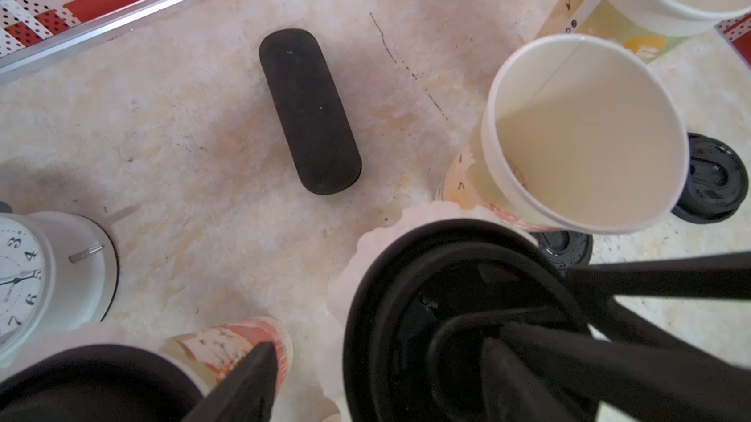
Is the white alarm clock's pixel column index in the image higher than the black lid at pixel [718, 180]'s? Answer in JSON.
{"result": "no"}
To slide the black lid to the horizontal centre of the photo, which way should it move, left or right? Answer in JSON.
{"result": "left"}
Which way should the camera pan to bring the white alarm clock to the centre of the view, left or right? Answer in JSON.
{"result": "left"}
